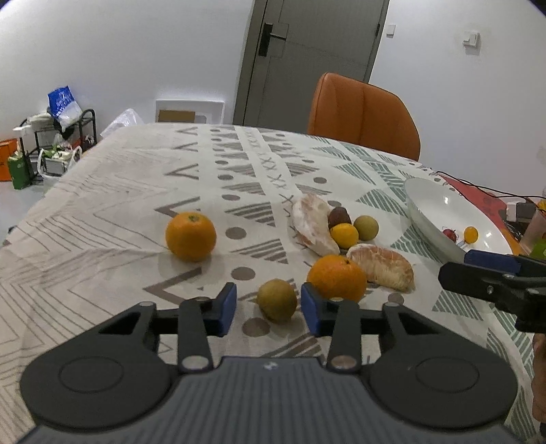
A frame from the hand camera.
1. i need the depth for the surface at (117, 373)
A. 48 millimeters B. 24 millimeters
A. 48 millimeters
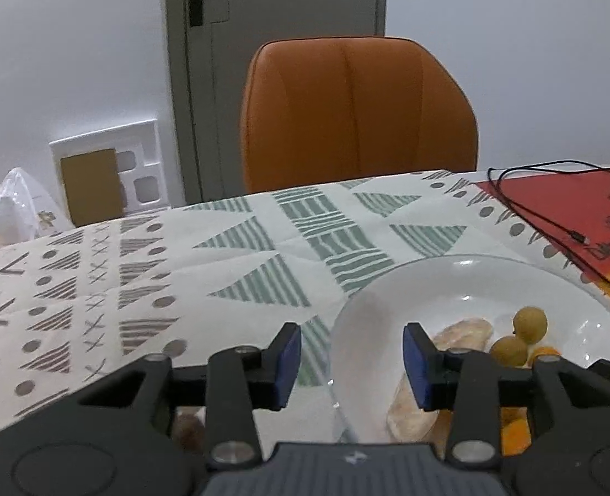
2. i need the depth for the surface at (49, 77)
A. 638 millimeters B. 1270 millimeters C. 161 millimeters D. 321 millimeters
B. 1270 millimeters
